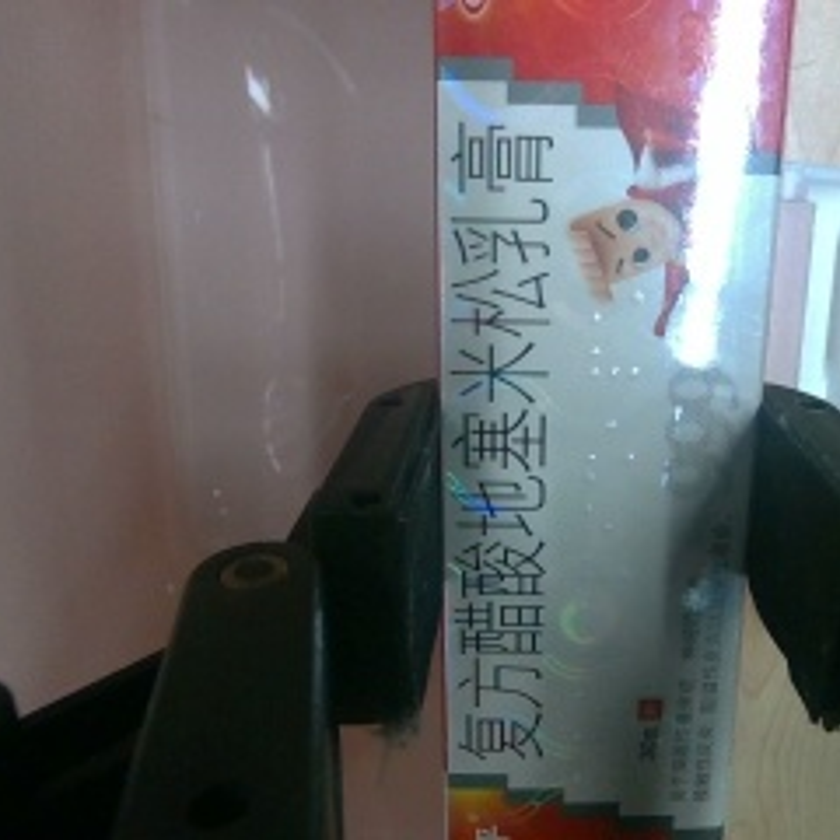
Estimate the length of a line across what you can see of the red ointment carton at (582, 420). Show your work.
Physical size: about 3.7 cm
Edges: (446, 420), (750, 420)
Size in the image = 750 - 446 = 304 px
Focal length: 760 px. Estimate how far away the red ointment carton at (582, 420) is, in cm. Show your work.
Depth = focal length * physical size / size in the image = 760 * 3.7 / 304 = 9.2 cm
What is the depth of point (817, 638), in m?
0.078
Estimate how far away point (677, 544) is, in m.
0.094
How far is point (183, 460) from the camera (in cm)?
25.0
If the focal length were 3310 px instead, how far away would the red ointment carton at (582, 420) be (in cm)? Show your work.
Depth = focal length * physical size / size in the image = 3310 * 3.7 / 304 = 40.3 cm
